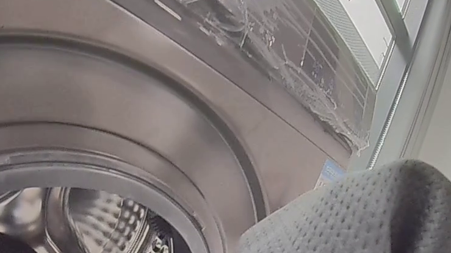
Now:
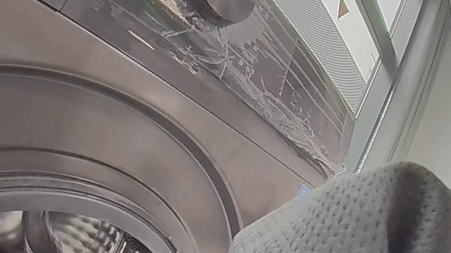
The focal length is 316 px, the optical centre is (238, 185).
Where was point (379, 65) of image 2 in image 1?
[393, 48]
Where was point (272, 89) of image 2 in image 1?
[293, 58]
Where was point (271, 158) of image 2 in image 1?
[294, 131]
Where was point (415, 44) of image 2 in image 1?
[428, 24]
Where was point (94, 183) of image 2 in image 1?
[116, 157]
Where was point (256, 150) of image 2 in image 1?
[280, 123]
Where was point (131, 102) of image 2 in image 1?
[152, 71]
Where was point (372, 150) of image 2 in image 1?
[389, 134]
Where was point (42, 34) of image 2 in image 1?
[59, 2]
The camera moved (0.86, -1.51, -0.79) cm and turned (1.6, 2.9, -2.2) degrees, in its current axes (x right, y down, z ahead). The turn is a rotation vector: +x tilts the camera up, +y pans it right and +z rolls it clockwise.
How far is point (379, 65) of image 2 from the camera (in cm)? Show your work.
Match in image 1: (393, 48)
Lens distortion: too large to triangulate
Depth ≈ 209.4 cm
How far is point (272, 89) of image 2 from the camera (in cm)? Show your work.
Match in image 1: (293, 58)
Lens distortion: too large to triangulate
Depth ≈ 27.5 cm
